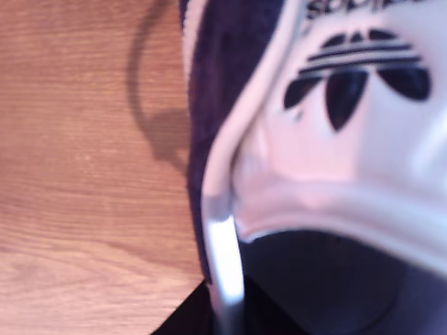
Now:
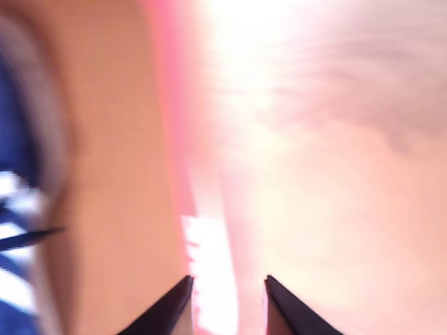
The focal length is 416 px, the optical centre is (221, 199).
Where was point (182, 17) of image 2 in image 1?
out of view
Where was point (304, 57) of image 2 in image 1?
out of view
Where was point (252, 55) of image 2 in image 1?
out of view
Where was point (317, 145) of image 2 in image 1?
out of view
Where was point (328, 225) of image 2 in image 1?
out of view
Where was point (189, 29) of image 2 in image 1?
out of view
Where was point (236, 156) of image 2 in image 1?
out of view
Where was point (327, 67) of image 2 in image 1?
out of view
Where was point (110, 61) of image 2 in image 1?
out of view
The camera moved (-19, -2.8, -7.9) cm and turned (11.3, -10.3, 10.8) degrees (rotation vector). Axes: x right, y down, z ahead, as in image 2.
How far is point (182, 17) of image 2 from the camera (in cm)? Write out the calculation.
In image 1: out of view, so can't triangulate
Depth ≈ 24.4 cm
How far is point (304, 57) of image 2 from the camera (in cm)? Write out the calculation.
In image 1: out of view, so can't triangulate
Depth ≈ 23.9 cm
